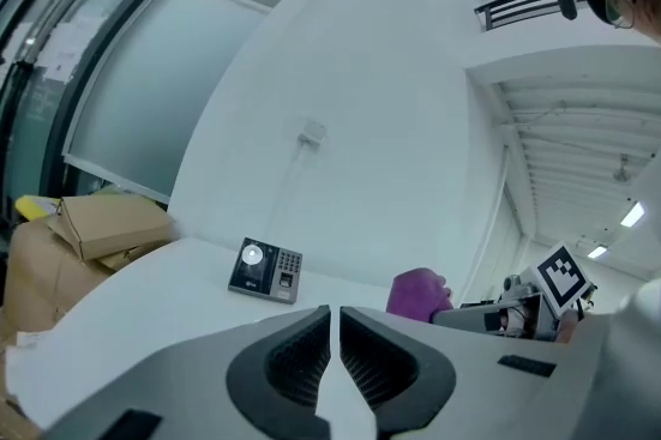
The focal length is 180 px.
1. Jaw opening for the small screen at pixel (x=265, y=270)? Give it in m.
It's about 0.086 metres across.
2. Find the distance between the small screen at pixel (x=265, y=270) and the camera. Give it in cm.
Roughly 40.2 centimetres from the viewpoint.
